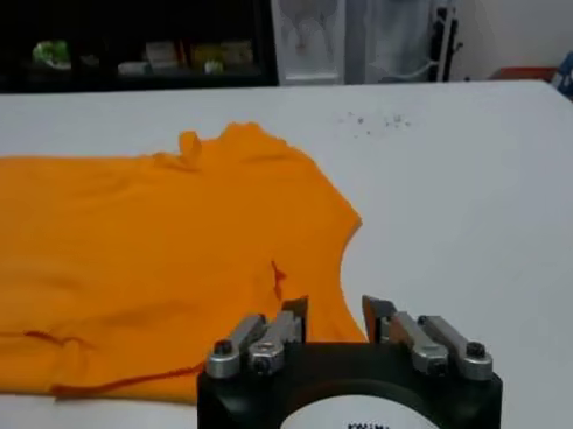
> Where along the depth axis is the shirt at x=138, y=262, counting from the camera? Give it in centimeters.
Around 36.9 cm.
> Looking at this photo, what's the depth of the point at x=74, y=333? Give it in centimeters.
Estimated at 30.5 cm.
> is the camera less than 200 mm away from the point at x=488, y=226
No
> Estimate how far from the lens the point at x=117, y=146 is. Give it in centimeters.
Looks like 56.7 cm.
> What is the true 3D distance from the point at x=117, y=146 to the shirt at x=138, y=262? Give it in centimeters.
My estimate is 26.5 cm.
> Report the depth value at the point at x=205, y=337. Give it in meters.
About 0.296 m.
